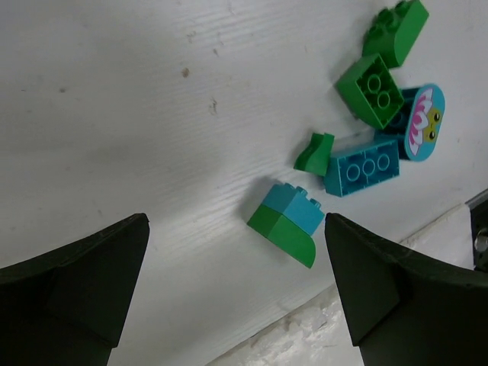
### A horizontal scan of the image sees the green lego at column 277, row 228 before the green plastic brick at column 393, row 32. At which edge, left or right, does the scan finish?
Right

### With pixel x growing to the right, is the x of the green lego at column 277, row 228 minus the x of the green plastic brick at column 393, row 32 negative or positive?
Negative

### Which of the green lego at column 277, row 228 or the green plastic brick at column 393, row 32 has the larger y coordinate if y increases downward in the image?
The green lego

